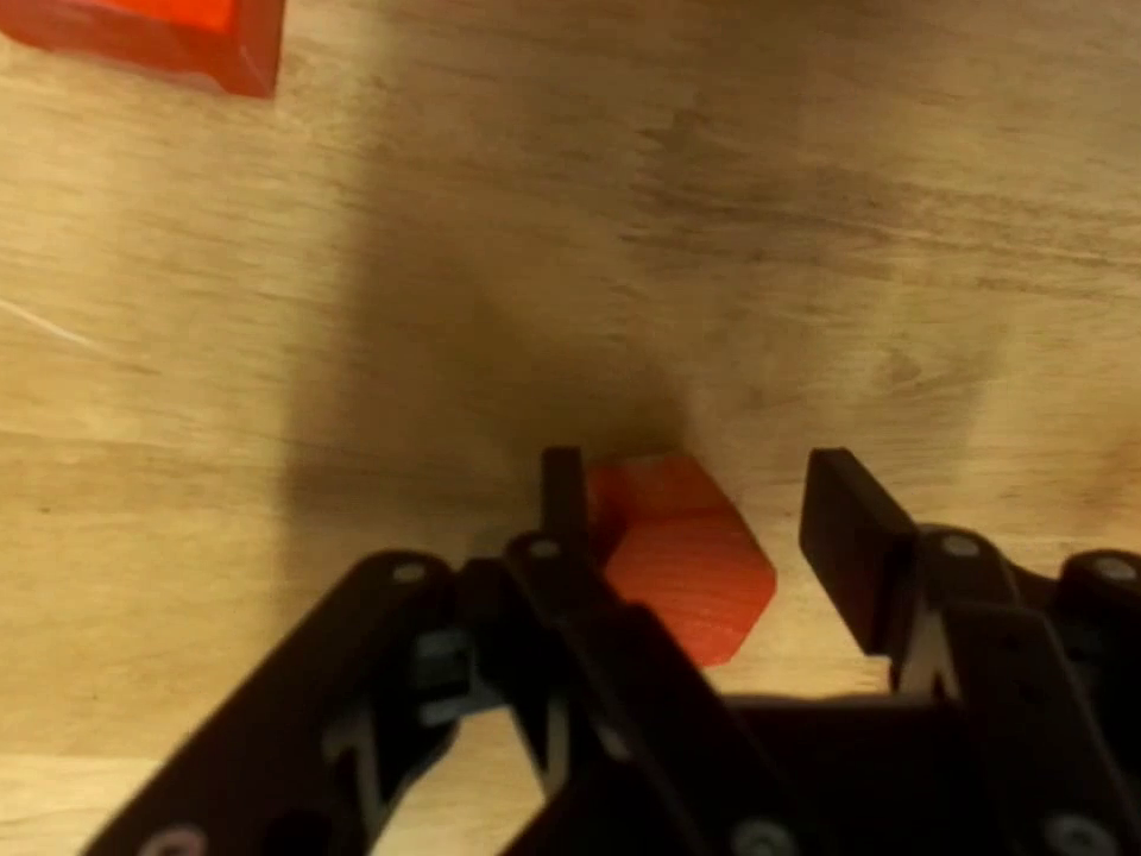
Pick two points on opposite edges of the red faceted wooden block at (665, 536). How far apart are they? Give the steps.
Actual size ≈ 4.4 cm
Edge pixels: (602, 461), (748, 634)
Apparent size = √((748 − 602)² + (634 − 461)²) = 226 px
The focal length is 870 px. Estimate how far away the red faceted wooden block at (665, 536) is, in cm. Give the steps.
Distance from the camera = focal length × actual size / apparent size = 870 × 4.4 / 226 = 16.9 cm
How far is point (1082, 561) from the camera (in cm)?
12.1
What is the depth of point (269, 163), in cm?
15.2
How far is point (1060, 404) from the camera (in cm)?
19.3
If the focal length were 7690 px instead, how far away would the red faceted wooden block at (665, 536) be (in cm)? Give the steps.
Distance from the camera = focal length × actual size / apparent size = 7690 × 4.4 / 226 = 149.7 cm
